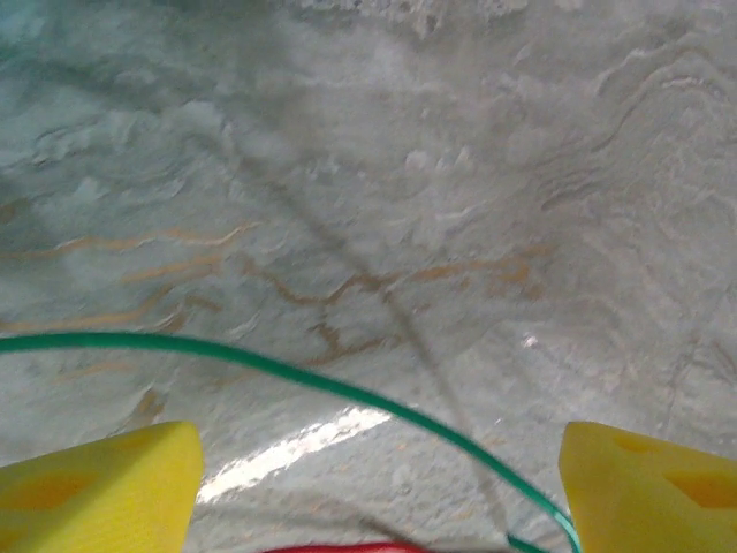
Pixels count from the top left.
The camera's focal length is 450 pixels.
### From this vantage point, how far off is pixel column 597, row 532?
7.9 cm

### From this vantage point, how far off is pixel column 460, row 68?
10.5 cm

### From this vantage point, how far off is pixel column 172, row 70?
9.6 cm

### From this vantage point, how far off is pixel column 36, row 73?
9.2 cm

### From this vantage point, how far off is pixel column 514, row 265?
11.7 cm

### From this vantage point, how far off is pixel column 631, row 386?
12.9 cm

